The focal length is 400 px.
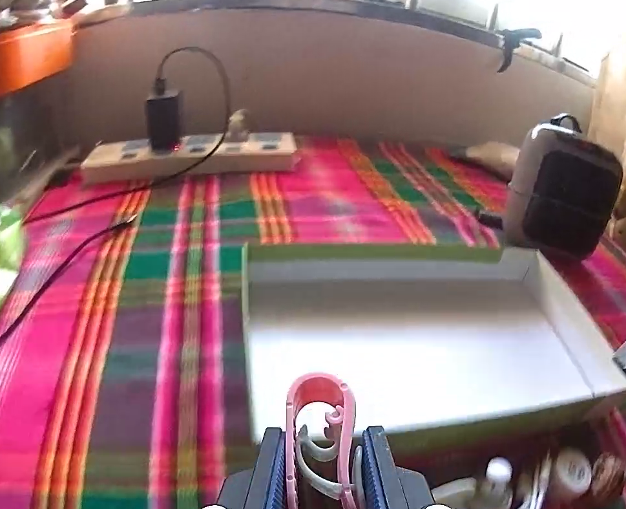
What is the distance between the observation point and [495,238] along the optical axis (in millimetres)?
382

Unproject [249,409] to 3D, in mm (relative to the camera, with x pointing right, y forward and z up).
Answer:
(-35, 198, -81)

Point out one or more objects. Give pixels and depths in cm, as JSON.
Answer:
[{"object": "shallow green-sided box", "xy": [426, 284], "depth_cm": 29.8}]

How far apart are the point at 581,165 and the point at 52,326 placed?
462mm

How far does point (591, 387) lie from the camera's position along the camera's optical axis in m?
0.23

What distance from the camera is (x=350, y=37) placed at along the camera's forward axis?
53.2cm

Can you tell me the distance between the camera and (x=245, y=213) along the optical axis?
0.37 meters

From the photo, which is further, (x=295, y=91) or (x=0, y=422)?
(x=295, y=91)

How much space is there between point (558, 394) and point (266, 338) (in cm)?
20.0

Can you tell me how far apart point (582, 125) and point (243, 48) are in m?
0.61

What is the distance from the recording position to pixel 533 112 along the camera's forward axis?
0.60 meters

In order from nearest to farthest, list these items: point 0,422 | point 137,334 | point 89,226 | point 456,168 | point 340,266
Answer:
point 0,422
point 137,334
point 340,266
point 89,226
point 456,168

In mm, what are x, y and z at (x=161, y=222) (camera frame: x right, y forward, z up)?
(-137, 348, 33)

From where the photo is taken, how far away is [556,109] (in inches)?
23.59

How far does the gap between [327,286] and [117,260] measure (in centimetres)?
16.9

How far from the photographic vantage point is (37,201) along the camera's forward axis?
15.41 inches

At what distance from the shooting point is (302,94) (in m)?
0.57

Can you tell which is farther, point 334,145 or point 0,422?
point 334,145
